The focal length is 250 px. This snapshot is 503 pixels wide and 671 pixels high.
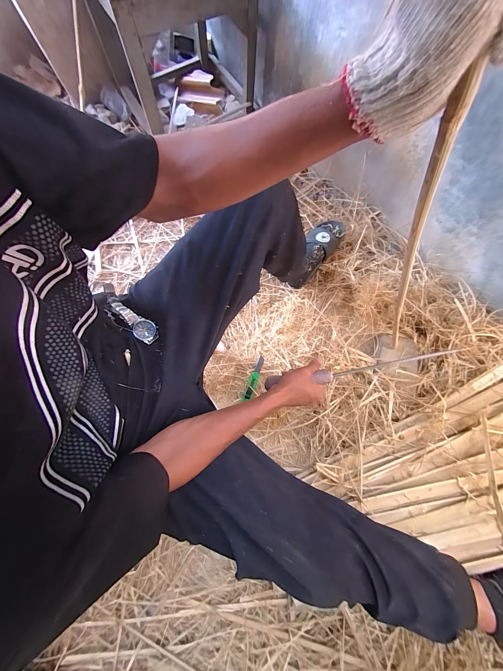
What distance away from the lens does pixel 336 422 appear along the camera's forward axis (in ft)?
2.122

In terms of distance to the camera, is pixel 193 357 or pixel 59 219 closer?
pixel 59 219

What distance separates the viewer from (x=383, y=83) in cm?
14.8

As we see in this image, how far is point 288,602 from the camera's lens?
54.6cm

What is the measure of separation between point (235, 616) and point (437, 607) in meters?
0.409

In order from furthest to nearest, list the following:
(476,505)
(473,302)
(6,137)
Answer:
(473,302)
(476,505)
(6,137)

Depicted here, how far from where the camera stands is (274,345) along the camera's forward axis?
74.6 centimetres

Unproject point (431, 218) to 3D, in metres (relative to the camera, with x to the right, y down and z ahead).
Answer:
(0.507, -0.329, 0.698)

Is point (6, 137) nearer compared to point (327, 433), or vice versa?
point (6, 137)

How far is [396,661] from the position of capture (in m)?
0.478

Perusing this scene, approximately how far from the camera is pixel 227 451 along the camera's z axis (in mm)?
433

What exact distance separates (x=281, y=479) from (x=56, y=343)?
406 millimetres

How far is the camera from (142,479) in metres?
0.293

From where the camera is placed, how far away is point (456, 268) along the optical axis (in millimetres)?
713

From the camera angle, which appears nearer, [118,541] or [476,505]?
[118,541]

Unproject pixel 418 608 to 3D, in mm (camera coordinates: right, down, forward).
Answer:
(261, 425, 386)

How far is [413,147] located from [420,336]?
498mm

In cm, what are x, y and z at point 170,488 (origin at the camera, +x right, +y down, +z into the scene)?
(-11.3, 21.3, 34.4)

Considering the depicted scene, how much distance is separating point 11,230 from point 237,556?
48.0 centimetres

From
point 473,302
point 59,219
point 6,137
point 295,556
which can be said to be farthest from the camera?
point 473,302

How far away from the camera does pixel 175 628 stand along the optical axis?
548mm

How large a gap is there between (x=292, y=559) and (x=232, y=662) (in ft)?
1.405

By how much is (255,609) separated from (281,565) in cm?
36.2
